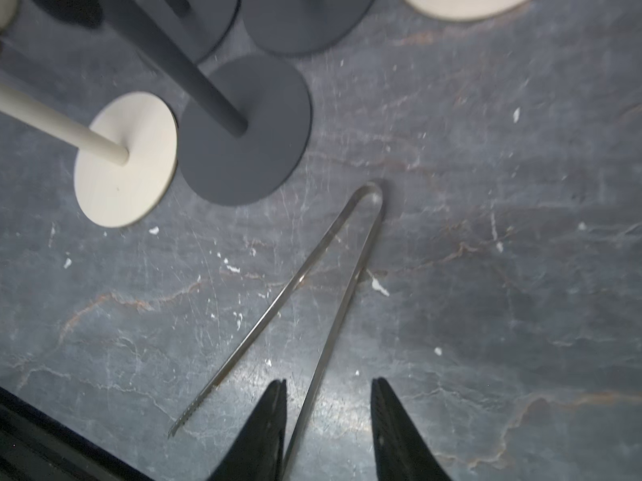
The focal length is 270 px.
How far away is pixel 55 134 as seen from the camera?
0.237m

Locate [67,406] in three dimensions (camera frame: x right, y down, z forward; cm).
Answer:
(-24.5, 15.0, 26.8)

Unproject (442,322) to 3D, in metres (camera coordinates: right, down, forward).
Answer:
(0.083, 0.053, 0.182)

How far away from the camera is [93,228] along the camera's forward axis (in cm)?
29.5

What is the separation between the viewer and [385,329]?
7.56 inches

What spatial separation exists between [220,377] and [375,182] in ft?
0.636

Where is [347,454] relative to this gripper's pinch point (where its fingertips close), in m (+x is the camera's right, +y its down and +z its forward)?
(0.015, 0.089, 0.092)

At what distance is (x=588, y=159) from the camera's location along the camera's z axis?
0.171m

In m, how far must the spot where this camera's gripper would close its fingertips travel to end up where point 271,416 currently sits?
0.028

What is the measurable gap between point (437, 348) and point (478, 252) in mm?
67

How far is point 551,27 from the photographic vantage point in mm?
189

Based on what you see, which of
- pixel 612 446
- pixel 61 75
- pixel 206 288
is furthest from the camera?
pixel 61 75

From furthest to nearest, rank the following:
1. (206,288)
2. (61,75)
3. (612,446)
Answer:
(61,75) > (206,288) > (612,446)

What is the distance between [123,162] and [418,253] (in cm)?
30.5

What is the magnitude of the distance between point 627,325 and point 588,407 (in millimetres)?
51

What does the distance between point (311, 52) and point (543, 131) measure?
19.6 cm

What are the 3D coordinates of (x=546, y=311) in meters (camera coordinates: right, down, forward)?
(0.143, 0.042, 0.165)

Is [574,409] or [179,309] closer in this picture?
[574,409]

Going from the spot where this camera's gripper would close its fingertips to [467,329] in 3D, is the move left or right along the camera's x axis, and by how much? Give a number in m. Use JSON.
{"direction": "right", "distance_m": 0.094}

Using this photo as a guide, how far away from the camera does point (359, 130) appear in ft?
0.725

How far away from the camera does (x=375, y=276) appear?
200 millimetres

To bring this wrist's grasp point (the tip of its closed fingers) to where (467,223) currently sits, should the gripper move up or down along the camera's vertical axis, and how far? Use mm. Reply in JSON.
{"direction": "up", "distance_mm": 62}

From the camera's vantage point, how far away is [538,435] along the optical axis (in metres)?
0.157

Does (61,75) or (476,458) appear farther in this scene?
(61,75)

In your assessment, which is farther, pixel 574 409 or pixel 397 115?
pixel 397 115

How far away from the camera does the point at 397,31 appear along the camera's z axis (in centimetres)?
22.4

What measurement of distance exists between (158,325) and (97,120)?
0.236 m
